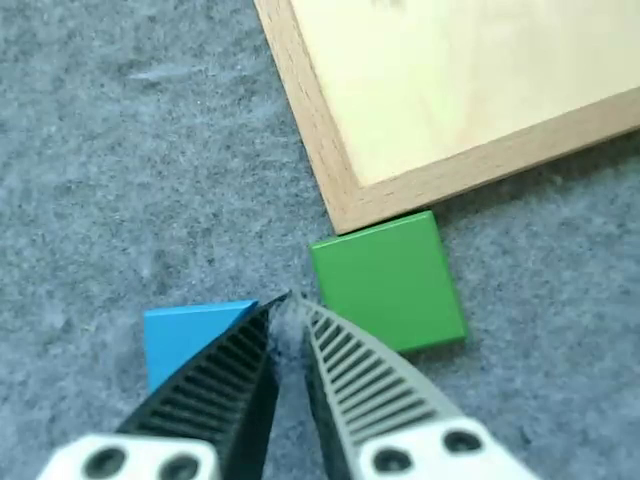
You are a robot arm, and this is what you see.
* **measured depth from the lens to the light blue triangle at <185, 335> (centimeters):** 12.9
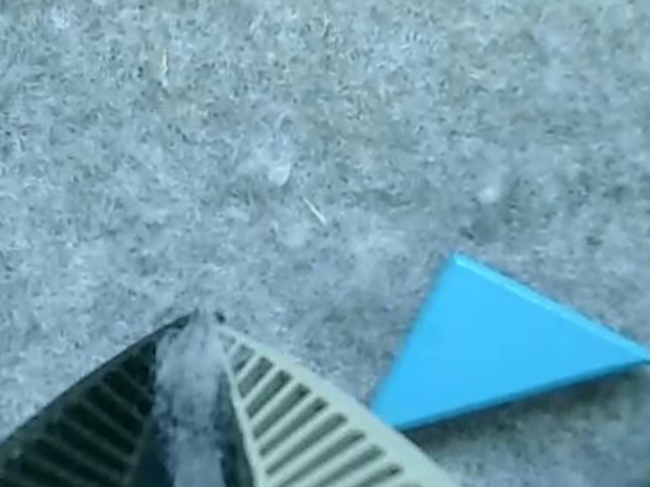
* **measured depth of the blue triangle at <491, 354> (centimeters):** 12.9
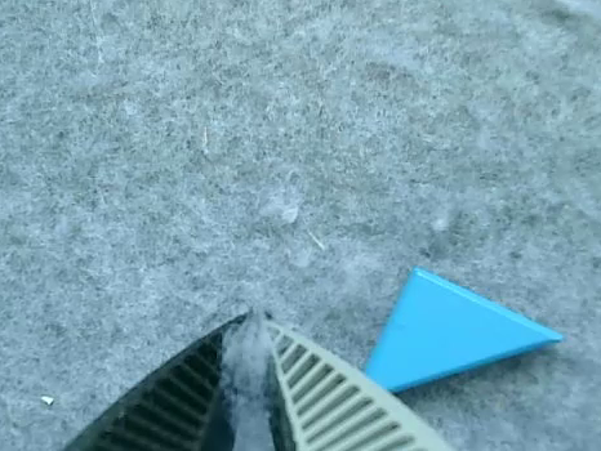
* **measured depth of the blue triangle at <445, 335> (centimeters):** 12.6
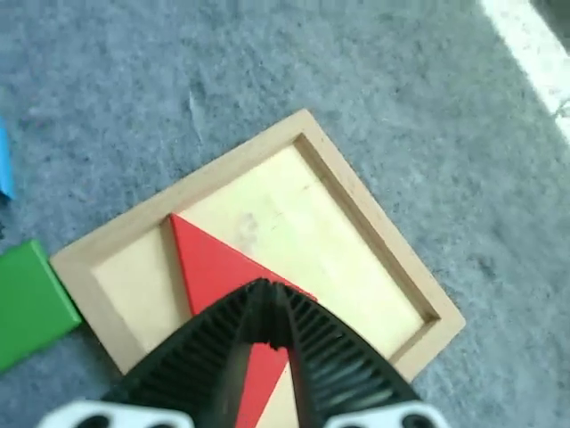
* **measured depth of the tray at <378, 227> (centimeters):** 18.2
